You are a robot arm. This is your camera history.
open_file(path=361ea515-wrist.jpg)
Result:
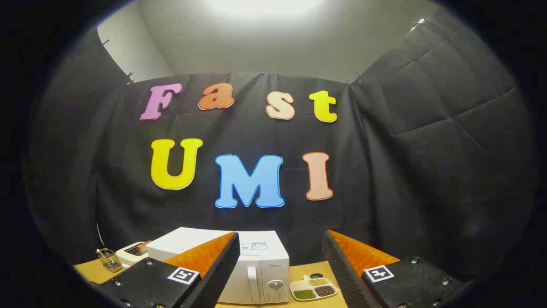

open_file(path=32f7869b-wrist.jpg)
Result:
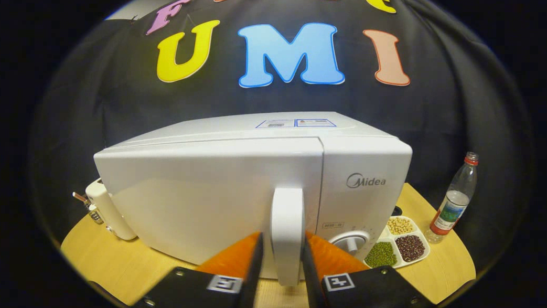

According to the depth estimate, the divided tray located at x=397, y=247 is 8.2 inches from the camera.
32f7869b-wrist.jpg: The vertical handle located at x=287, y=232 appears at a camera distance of 3.8 inches.
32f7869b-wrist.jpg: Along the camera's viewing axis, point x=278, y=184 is 4.5 inches out.
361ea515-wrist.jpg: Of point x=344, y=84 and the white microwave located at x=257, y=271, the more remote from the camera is point x=344, y=84.
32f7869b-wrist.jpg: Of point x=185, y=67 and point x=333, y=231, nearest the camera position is point x=333, y=231.
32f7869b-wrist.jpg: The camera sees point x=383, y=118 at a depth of 19.0 inches.
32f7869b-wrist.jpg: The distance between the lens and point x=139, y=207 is 6.2 inches.
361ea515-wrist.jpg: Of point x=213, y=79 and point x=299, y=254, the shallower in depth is point x=299, y=254.
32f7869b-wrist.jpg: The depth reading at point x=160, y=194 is 5.4 inches.
